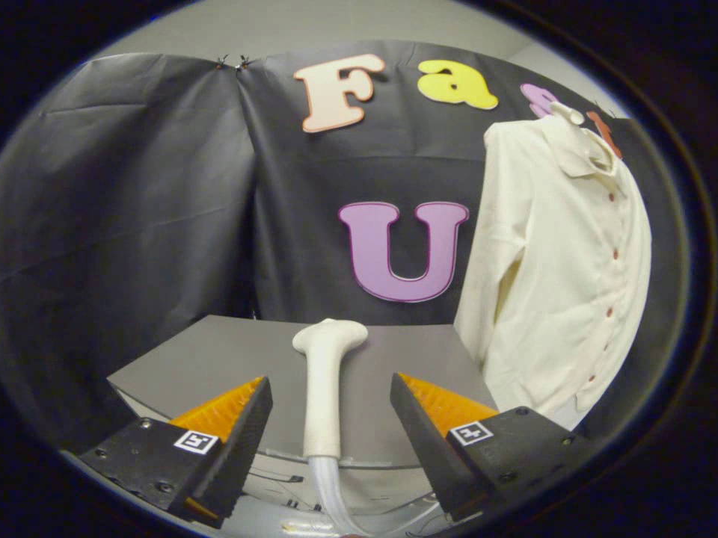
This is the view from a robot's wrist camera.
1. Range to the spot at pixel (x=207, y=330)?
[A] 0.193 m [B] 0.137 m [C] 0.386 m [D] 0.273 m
C
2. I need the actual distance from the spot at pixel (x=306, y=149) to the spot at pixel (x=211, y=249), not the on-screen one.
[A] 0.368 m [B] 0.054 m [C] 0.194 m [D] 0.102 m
A
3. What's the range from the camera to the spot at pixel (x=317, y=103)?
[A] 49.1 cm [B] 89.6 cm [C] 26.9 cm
A
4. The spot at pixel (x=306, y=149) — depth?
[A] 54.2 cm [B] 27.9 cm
A
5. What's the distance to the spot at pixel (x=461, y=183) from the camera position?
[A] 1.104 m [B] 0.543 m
B
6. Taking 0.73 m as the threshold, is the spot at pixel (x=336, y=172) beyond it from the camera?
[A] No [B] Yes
A
